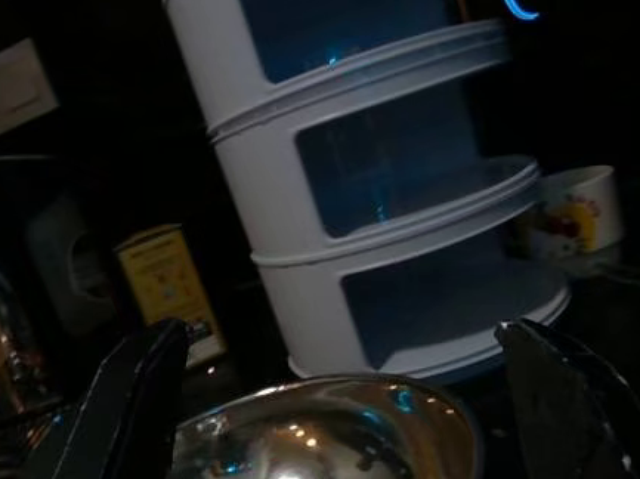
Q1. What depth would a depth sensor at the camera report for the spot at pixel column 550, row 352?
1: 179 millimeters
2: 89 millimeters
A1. 2

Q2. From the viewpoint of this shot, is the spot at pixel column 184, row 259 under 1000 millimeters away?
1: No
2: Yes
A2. 2

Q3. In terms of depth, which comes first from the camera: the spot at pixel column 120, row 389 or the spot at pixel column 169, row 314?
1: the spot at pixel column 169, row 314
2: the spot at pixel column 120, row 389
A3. 2

